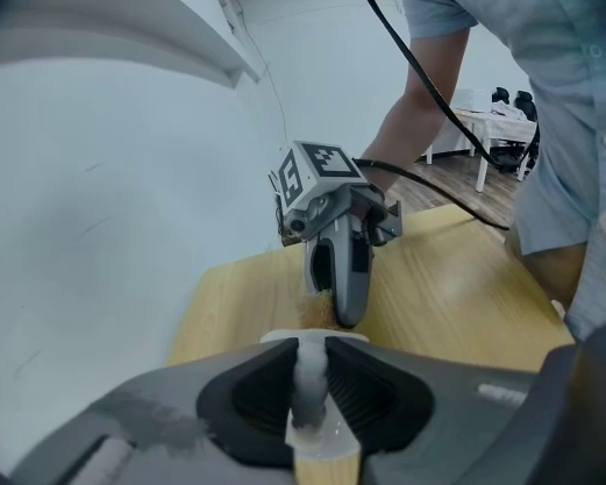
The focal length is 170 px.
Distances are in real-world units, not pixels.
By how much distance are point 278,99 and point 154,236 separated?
194.2 centimetres

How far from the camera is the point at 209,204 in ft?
1.707

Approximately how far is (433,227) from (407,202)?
145.7cm

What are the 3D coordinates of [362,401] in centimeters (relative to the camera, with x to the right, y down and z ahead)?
(2.8, 7.4, 6.2)

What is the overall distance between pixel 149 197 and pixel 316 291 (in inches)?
15.35

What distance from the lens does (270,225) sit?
1.102 metres

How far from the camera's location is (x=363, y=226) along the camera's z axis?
18.1 cm

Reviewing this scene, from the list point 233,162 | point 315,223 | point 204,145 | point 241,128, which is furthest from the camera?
point 241,128

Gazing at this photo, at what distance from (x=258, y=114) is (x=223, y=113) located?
34.18 inches

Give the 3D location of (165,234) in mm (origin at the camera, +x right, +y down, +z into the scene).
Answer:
(-300, -20, 328)

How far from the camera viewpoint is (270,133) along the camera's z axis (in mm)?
1663

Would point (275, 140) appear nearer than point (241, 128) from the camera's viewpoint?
No

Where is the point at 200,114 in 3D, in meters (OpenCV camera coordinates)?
(-0.392, -0.496, 0.539)

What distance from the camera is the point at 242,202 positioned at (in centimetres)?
76.5

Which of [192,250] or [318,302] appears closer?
[318,302]

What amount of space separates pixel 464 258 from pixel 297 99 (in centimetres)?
206.3

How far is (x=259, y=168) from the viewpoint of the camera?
3.799 ft

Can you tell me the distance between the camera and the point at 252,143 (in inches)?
44.56

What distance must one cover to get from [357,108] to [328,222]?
2.152 meters

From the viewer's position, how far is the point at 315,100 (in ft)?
5.190

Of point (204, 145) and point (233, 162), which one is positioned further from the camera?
point (233, 162)

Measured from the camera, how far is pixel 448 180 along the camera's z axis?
1.556 meters

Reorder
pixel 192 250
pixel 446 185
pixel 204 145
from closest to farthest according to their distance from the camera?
pixel 192 250 < pixel 204 145 < pixel 446 185
